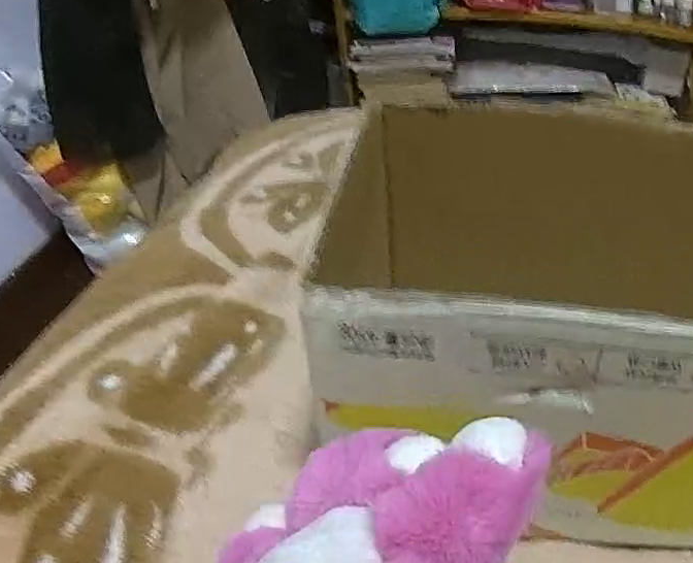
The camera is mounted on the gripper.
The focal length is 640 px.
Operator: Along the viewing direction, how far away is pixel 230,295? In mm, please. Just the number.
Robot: 369
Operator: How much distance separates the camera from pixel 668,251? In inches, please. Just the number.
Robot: 11.3
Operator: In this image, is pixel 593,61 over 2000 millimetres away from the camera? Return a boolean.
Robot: False
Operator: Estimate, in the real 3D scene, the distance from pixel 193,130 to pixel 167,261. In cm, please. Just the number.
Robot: 79.6
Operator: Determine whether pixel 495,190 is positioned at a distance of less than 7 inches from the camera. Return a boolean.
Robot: False
